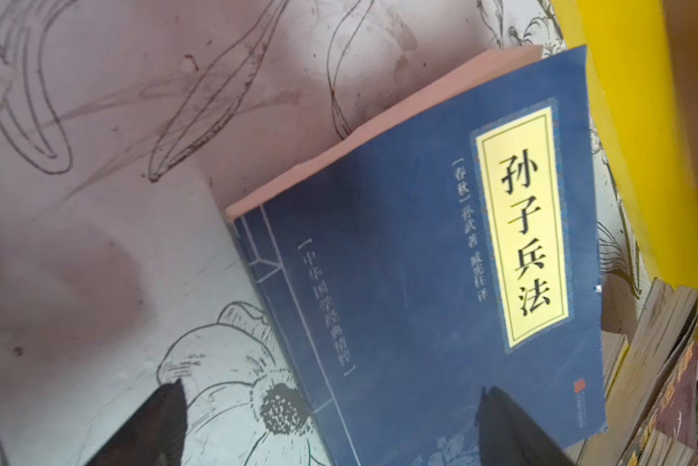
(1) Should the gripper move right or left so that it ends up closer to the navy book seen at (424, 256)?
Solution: right
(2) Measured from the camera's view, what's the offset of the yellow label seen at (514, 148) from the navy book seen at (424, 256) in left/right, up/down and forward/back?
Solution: right: 33 mm, up: 35 mm, forward: 5 mm
